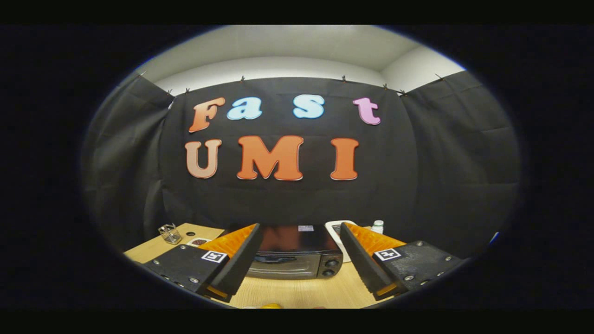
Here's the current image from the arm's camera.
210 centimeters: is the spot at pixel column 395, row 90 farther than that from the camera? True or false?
False.
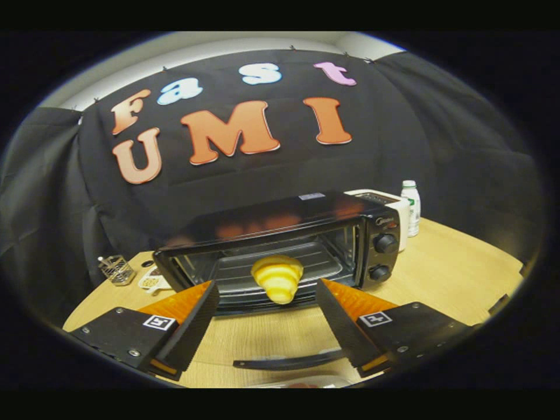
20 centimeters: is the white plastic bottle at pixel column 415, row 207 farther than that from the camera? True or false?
True.
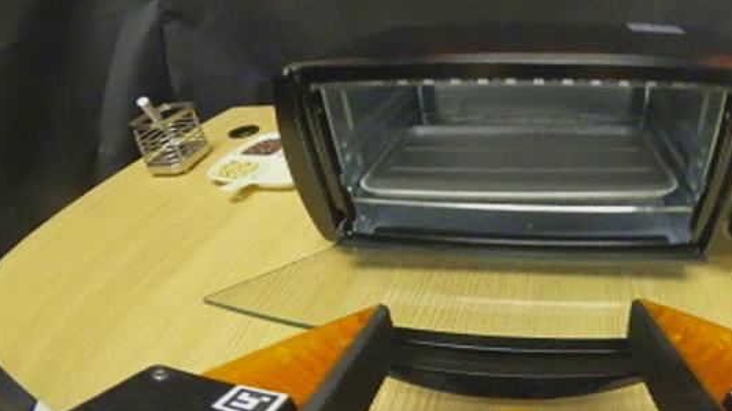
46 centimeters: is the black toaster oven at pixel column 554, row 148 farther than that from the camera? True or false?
False.
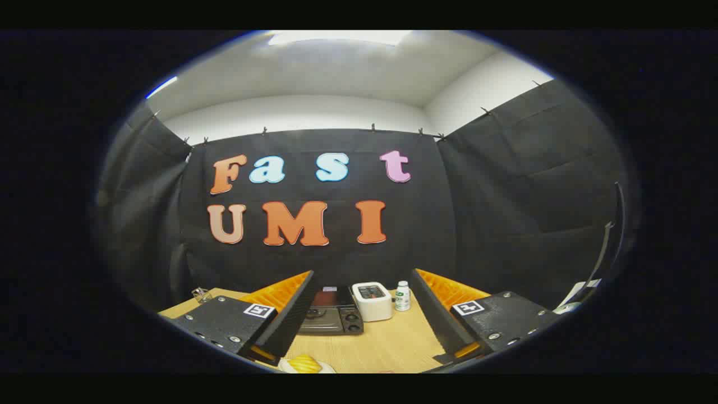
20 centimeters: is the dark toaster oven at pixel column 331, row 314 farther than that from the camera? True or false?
True.
